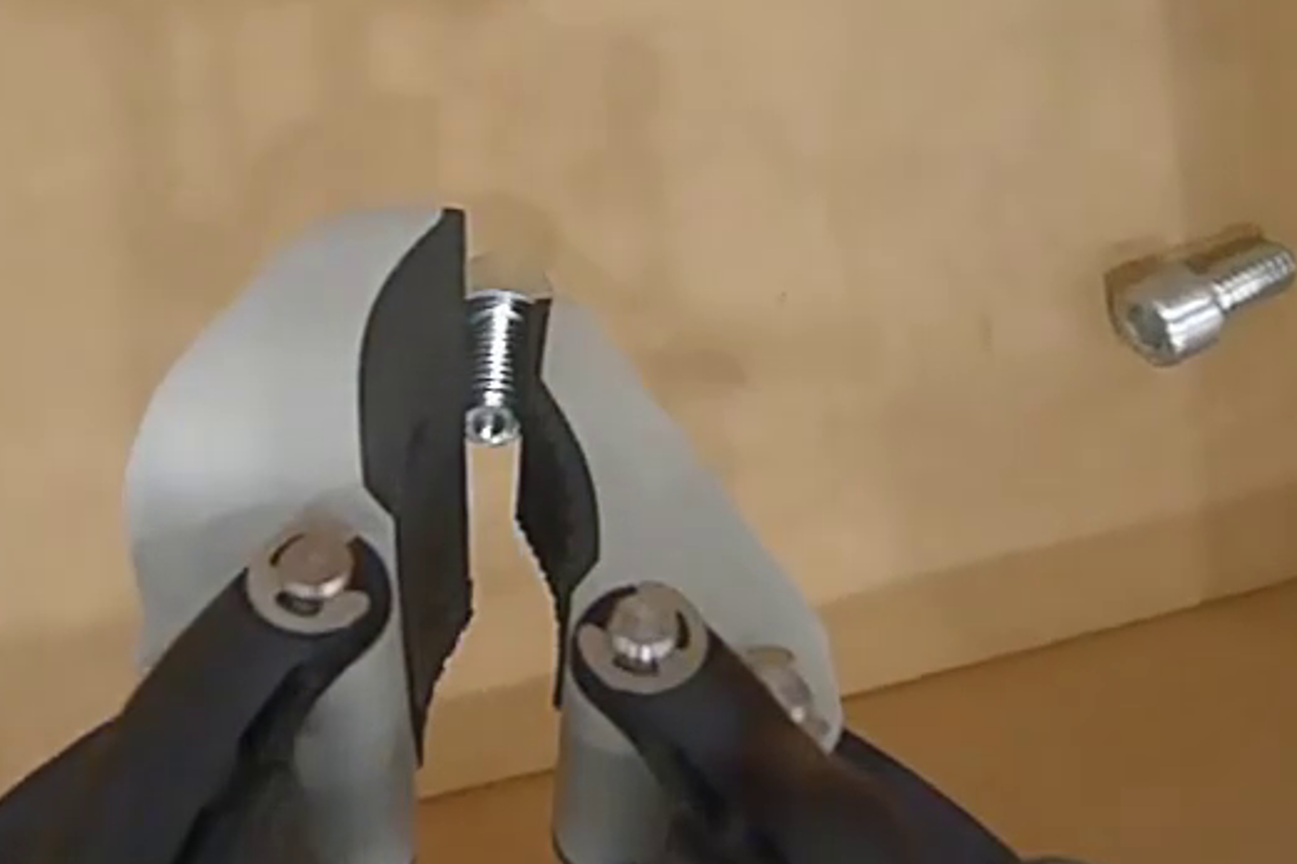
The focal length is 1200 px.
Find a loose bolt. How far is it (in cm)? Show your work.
Pixel: (1196, 295)
Edges: (1111, 323), (1296, 273)
Apparent span = √((1296 − 1111)² + (323 − 273)²) = 192 px
Physical span ≈ 2.4 cm
Depth = focal length × physical span ÷ apparent span = 1200 × 2.4 ÷ 192 = 15.0 cm
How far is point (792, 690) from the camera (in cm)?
9.3
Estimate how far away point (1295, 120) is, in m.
0.153
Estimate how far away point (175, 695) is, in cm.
8.6
